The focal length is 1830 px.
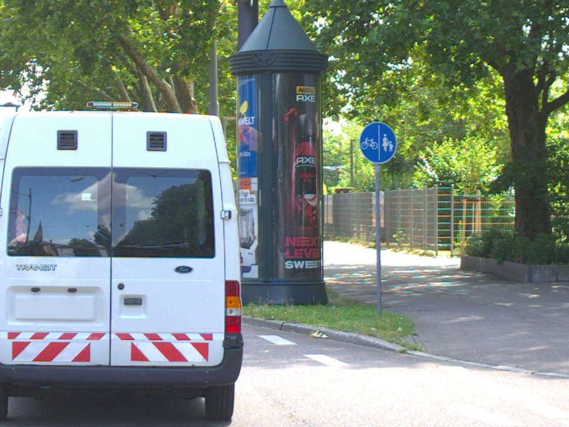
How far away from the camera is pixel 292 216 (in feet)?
102

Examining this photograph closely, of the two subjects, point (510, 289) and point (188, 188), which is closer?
point (188, 188)

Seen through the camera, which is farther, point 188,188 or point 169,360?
point 188,188

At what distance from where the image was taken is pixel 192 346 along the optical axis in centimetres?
1261

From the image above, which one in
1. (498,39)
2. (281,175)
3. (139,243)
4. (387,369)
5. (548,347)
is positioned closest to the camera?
(139,243)

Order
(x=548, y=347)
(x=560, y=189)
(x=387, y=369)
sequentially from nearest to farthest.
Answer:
(x=387, y=369), (x=548, y=347), (x=560, y=189)

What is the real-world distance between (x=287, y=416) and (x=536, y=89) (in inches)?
1028

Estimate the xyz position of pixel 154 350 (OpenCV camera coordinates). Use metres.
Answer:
(-0.90, 0.94, 12.59)

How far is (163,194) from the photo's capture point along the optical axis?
49.9 ft

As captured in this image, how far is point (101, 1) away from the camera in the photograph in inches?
1555

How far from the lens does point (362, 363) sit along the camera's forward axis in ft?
67.9

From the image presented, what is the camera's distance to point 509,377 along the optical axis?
63.5 ft

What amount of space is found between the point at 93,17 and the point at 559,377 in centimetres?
2597

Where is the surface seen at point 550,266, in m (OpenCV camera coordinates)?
(5.26, 1.04, 36.61)

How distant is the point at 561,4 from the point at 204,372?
27.4m

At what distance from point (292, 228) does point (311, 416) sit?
16181 millimetres

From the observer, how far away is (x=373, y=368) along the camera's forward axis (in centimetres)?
2016

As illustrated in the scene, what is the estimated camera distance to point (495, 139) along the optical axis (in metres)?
55.0

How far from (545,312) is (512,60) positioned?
13.8 m

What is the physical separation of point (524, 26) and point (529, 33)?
0.34 m

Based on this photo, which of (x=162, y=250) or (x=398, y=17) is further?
(x=398, y=17)

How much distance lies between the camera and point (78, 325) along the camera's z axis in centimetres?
1259

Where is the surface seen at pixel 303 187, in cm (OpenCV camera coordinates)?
(32, -43, 3113)
